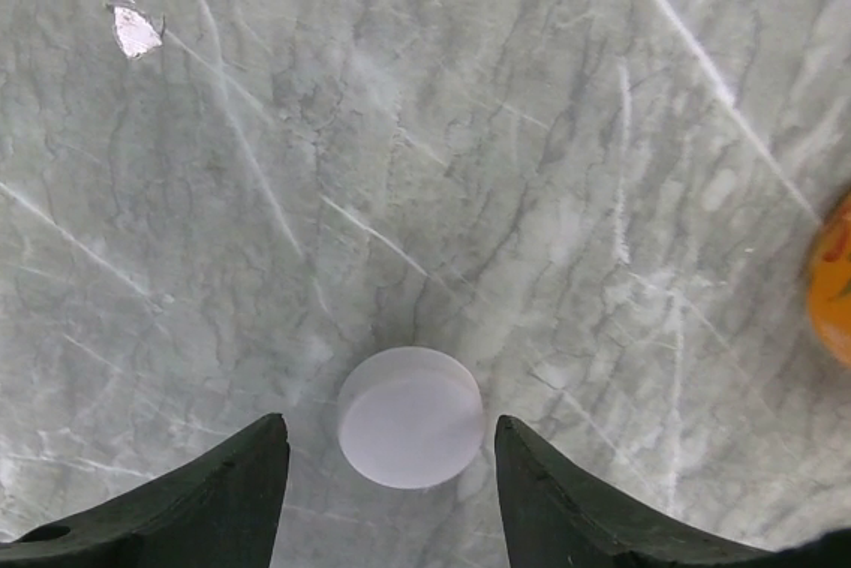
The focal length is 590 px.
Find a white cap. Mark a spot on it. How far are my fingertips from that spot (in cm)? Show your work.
Where the fingertips would meet: at (388, 429), depth ≈ 14.9 cm
White cap: at (409, 403), depth ≈ 14.3 cm
Ahead = object depth - fingertip depth = 14.3 - 14.9 = -0.6 cm
Right of the fingertips ≈ 0.5 cm
Down from the fingertips ≈ -0.7 cm
Distance = sqrt(ahead^2 + right^2 + down^2) = sqrt((-0.6)^2 + 0.5^2 + (-0.7)^2) = 1.0 cm
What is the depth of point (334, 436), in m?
0.170
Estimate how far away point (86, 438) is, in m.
0.167
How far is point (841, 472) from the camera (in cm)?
18.6
